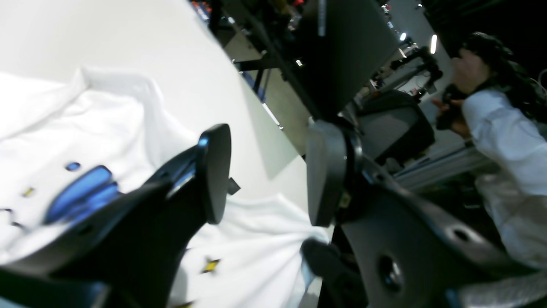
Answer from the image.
Estimate the distance between the camera and the point at (333, 57).
The camera is 48.8cm from the point at (333, 57).
Depth difference? the point at (444, 176) vs. the point at (33, 111).
My estimate is 44.9cm.
Compute the norm of the vector from the point at (94, 149) to the point at (204, 210).
Straight line: 21.9cm.
What is the true 3D distance from the point at (183, 104) to the point at (444, 176)?
~70.8cm
What's the as-the-crow-flies distance from the point at (33, 111) to the point at (62, 57)?
Approximately 8.2cm.
Please tell me the depth of the point at (204, 210) as seen from the camera.
Its depth is about 9.8cm.
Give me the range from the camera to the point at (183, 104).
Close to 35.8cm.
